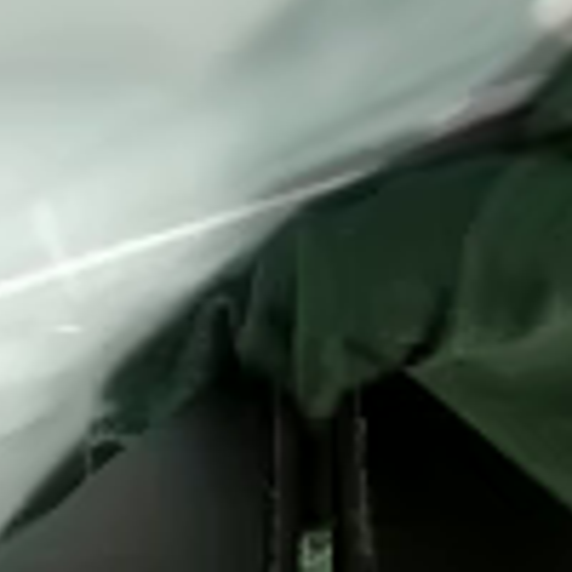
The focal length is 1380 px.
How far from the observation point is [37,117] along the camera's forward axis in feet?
0.378

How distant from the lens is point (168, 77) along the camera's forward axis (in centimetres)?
11.8

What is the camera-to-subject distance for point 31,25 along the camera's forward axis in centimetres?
10.5

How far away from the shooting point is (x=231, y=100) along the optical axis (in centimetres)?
12.5

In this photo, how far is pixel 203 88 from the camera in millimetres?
122
